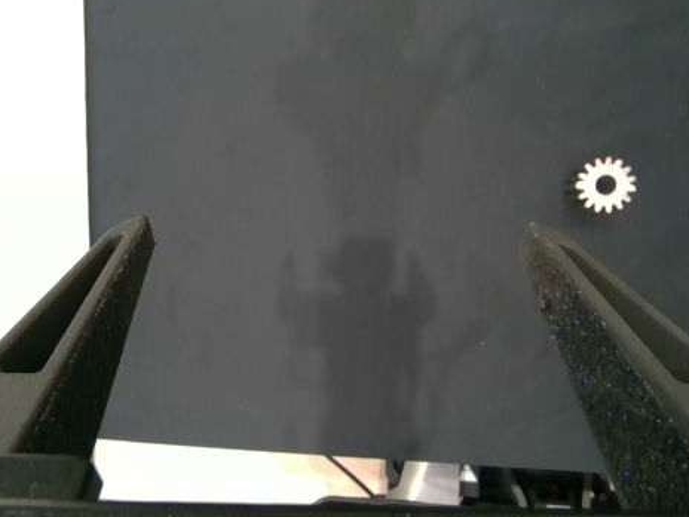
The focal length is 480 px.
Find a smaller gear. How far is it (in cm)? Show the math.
Pixel: (605, 180)
Edges: (586, 207), (623, 163)
Apparent size = sqrt((623 - 586)**2 + (207 - 163)**2) = 57 px
Actual size ~ 4.3 cm
Distance = focal length * actual size / apparent size = 480 * 4.3 / 57 = 36.2 cm
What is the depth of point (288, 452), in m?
0.437
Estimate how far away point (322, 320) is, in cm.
42.6
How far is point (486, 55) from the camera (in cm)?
39.2
